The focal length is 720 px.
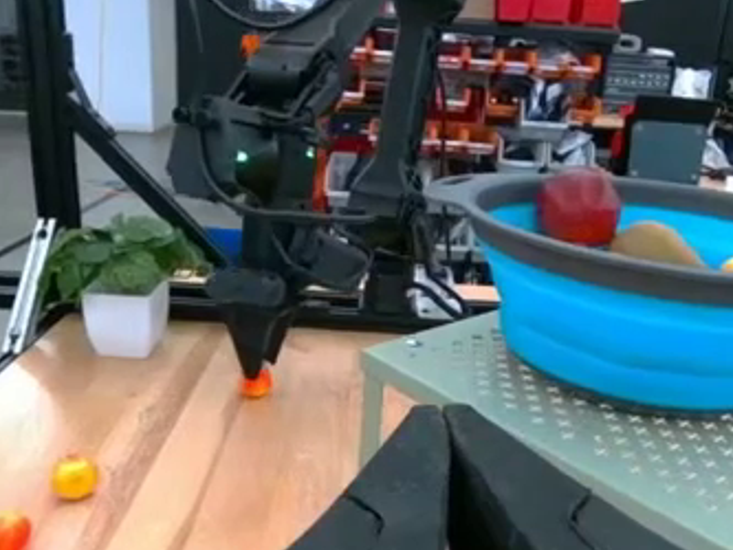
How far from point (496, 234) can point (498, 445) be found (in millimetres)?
238

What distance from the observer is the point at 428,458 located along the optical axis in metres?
0.083

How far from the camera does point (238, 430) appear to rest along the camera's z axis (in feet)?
1.907

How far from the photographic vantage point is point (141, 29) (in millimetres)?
5113

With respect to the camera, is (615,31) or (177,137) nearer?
(177,137)

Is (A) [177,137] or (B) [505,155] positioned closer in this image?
(A) [177,137]

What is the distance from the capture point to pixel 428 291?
821 millimetres

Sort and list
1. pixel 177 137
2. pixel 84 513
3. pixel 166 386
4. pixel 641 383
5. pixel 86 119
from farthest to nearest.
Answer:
pixel 86 119 → pixel 166 386 → pixel 177 137 → pixel 84 513 → pixel 641 383

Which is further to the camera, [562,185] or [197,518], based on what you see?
[197,518]

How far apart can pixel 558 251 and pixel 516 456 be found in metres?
0.217

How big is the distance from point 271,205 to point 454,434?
49.8cm

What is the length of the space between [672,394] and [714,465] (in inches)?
1.32

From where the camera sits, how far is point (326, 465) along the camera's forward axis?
54.0cm

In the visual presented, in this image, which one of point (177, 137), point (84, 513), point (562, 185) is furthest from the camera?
point (177, 137)

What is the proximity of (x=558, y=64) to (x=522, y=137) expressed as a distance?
24.2cm

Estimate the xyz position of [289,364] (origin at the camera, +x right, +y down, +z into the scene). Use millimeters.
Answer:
(-76, 89, 704)

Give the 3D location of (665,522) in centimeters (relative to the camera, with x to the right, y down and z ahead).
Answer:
(10.9, 9.0, 25.2)

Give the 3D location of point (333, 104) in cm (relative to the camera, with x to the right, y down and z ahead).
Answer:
(-2.8, -14.3, 60.5)

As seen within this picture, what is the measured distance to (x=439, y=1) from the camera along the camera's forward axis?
0.736 metres

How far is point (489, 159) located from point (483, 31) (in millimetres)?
396

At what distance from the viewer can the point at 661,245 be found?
388mm

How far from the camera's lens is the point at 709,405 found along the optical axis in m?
0.307

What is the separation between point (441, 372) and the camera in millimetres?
357
